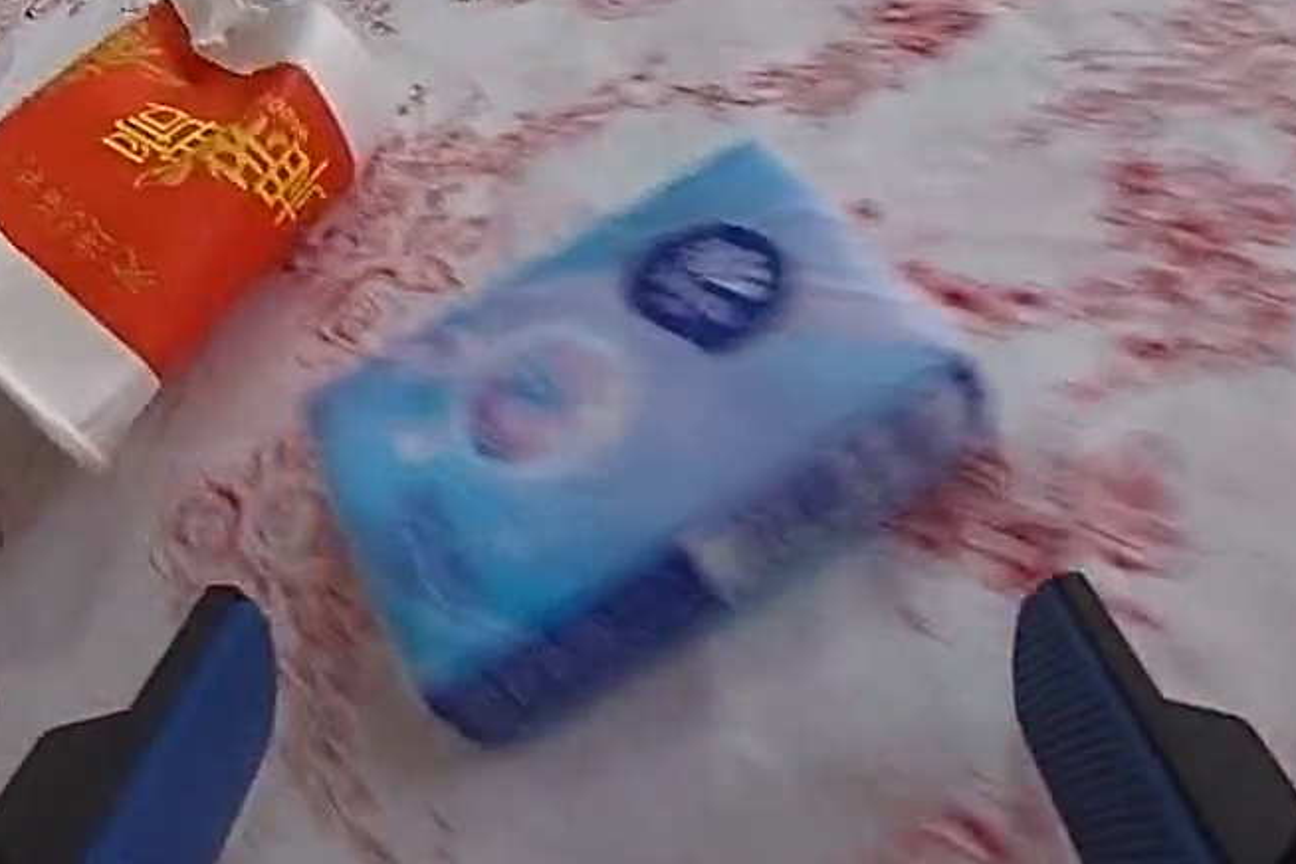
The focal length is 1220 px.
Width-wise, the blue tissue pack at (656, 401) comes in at 7.1 cm.
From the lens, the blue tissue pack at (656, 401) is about 14.1 cm away.
